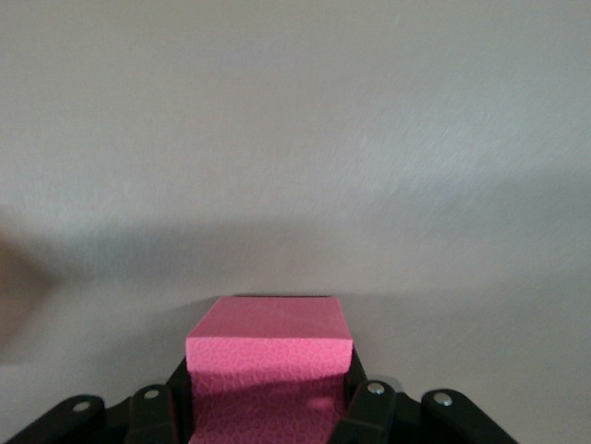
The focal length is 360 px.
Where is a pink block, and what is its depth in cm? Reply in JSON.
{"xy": [270, 358], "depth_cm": 12.6}
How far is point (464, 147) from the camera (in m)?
0.185
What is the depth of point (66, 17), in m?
0.180
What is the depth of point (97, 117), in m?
0.182
